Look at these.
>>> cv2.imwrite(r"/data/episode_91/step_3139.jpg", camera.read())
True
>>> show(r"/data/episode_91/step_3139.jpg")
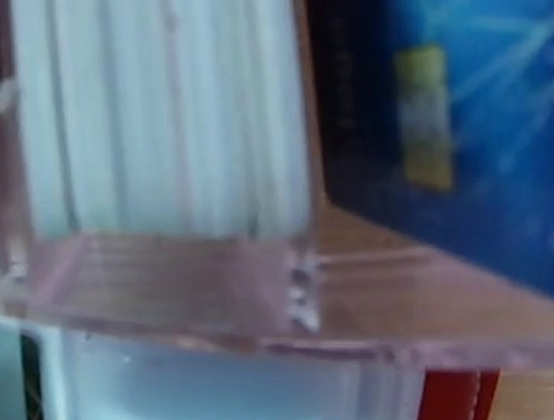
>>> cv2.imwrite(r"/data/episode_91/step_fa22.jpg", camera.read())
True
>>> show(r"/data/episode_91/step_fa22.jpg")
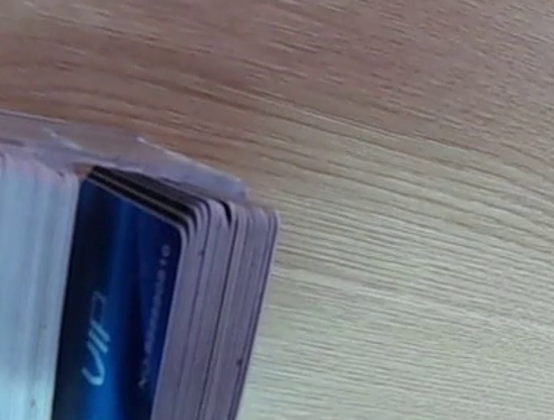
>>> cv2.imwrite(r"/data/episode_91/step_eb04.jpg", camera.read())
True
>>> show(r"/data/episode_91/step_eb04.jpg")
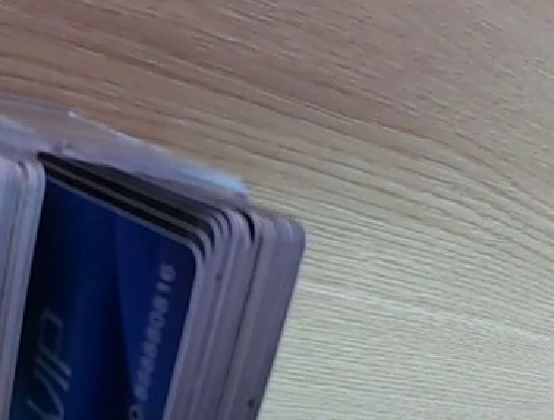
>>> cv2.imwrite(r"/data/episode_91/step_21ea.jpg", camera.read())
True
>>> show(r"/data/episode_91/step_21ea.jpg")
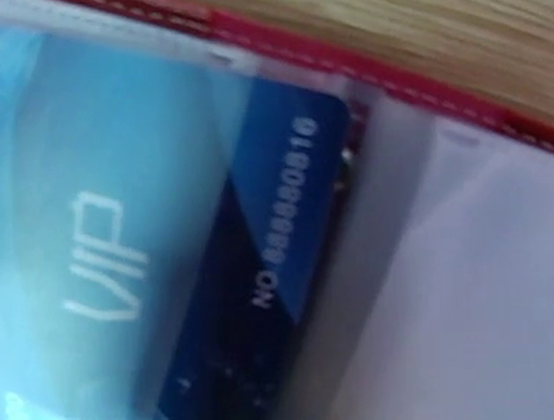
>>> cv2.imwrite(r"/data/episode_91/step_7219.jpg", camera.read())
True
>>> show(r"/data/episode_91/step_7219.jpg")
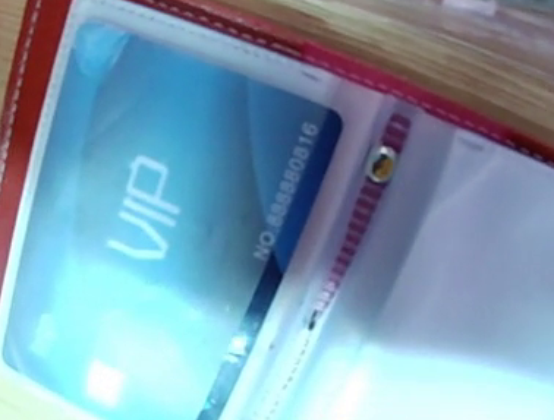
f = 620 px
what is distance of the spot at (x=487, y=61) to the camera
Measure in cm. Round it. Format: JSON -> {"answer_cm": 11}
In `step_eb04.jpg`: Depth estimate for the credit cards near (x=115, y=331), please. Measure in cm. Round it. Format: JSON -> {"answer_cm": 8}
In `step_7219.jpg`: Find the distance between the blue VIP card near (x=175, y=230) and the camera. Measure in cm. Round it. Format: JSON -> {"answer_cm": 12}
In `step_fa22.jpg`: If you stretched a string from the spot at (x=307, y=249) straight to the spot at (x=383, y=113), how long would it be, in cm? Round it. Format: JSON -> {"answer_cm": 5}
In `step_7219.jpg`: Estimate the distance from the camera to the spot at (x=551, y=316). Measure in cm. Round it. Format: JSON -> {"answer_cm": 11}
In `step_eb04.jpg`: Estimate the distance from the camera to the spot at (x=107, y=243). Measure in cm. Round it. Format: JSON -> {"answer_cm": 8}
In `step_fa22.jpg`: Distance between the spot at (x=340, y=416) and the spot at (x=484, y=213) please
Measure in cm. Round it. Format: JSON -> {"answer_cm": 8}
